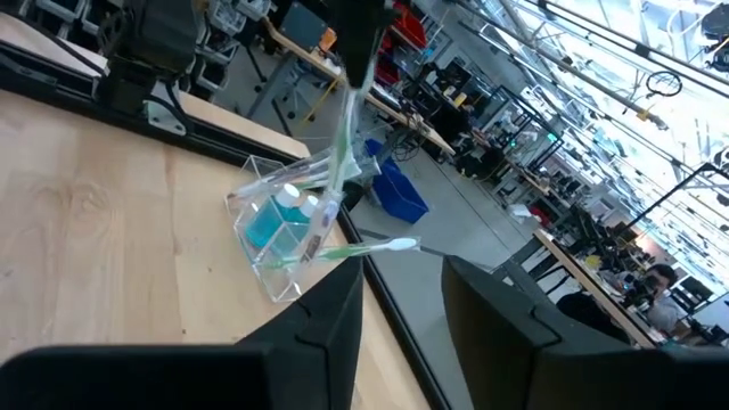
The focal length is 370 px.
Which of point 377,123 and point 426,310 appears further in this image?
point 377,123

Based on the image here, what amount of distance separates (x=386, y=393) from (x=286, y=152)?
18.34 inches

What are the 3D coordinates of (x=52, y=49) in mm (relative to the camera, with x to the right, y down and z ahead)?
(-426, -213, 494)

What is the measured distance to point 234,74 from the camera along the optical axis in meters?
3.25

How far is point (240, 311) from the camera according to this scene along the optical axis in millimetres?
393

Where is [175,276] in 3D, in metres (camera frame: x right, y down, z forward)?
(-0.195, 0.070, 0.373)

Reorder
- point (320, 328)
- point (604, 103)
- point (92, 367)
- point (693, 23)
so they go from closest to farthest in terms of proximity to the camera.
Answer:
1. point (92, 367)
2. point (320, 328)
3. point (693, 23)
4. point (604, 103)

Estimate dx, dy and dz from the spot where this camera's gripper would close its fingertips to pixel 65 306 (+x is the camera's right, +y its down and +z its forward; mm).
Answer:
(-247, 60, 177)

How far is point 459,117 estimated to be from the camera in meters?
5.11

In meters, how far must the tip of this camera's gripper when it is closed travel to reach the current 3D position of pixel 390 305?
0.47

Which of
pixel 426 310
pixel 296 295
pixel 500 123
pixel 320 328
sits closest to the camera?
pixel 320 328

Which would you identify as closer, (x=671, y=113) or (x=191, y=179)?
(x=191, y=179)

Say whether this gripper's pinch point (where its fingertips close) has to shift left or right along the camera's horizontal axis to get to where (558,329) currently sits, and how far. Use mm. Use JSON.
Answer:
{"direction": "right", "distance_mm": 22}

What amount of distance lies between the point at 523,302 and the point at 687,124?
5.50 meters

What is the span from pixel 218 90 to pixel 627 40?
14.153 ft

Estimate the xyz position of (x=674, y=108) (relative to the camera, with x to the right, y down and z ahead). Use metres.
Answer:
(3.493, -1.117, 4.144)

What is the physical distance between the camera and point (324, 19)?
2.09 metres

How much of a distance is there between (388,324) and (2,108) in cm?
52.7

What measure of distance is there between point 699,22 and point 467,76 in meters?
2.49

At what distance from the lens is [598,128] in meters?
4.82

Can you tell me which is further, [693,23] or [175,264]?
[693,23]

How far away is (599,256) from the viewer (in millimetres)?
2620

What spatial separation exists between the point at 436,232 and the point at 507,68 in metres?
3.04

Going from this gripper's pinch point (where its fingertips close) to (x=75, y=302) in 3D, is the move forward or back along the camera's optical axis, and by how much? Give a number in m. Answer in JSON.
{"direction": "forward", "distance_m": 0.184}

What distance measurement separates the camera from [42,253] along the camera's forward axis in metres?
0.30

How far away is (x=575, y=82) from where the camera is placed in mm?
4897

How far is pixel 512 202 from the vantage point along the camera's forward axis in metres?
5.39
